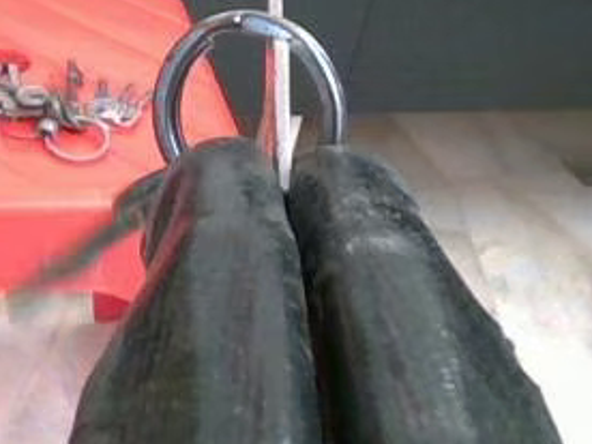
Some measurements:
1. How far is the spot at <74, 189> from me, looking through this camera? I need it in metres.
roughly 0.416 metres
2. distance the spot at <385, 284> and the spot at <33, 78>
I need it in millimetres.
roughly 457 millimetres
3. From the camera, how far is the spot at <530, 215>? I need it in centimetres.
roughly 128.1 centimetres
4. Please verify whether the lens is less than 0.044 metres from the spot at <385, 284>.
no
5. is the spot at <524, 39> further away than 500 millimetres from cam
yes
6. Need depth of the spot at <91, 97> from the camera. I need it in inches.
roughly 18.8 inches
